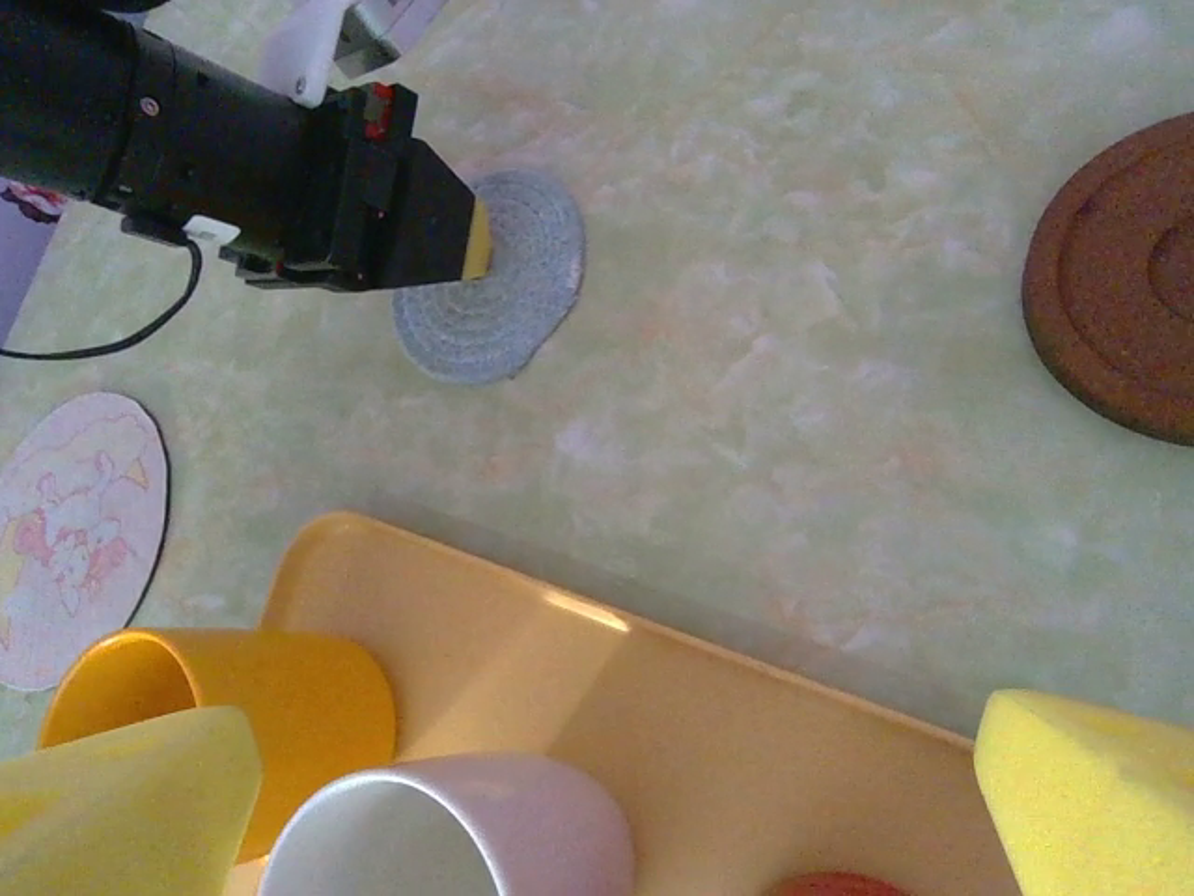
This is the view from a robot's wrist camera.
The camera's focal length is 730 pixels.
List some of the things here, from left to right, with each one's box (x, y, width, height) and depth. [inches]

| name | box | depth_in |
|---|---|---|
| pink round coaster | [0, 394, 168, 297] | 17.0 |
| orange cup | [39, 629, 357, 233] | 10.2 |
| white cup | [259, 754, 375, 142] | 6.6 |
| orange tray | [261, 513, 758, 383] | 9.6 |
| gray woven coaster | [394, 170, 192, 215] | 13.1 |
| brown round coaster | [1022, 114, 172, 332] | 9.0 |

